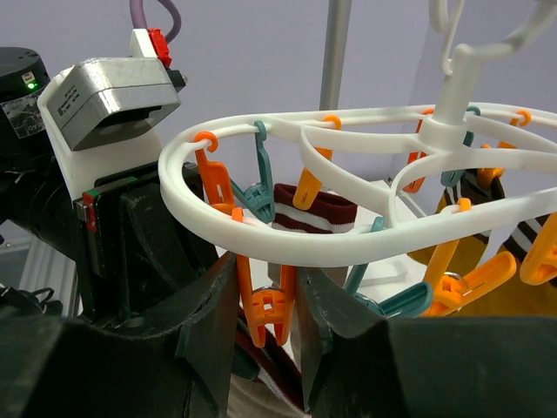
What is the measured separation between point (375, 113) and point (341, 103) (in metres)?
0.527

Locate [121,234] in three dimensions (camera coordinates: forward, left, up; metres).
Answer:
(0.164, 0.076, -0.011)

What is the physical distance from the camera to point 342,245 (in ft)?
0.348

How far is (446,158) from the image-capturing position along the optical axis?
17.0 cm

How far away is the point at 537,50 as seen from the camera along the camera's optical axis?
494mm

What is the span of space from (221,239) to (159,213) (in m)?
0.062

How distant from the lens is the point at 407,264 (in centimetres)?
64.2

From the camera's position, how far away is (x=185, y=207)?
12.2 centimetres

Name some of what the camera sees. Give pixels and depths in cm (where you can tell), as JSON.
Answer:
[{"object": "ring", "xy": [287, 249]}, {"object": "orange clip", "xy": [280, 300], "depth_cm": 14.2}]

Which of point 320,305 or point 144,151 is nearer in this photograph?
point 320,305

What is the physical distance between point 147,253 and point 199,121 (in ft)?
1.716

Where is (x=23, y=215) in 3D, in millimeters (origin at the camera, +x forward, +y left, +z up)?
(222, 168, -3)

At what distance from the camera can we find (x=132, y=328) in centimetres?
6.9

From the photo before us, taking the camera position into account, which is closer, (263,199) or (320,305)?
(320,305)

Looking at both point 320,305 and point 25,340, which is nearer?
point 25,340

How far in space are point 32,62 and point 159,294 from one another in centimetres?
13.9

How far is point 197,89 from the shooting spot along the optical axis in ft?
1.973

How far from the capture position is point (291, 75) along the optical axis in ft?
2.077
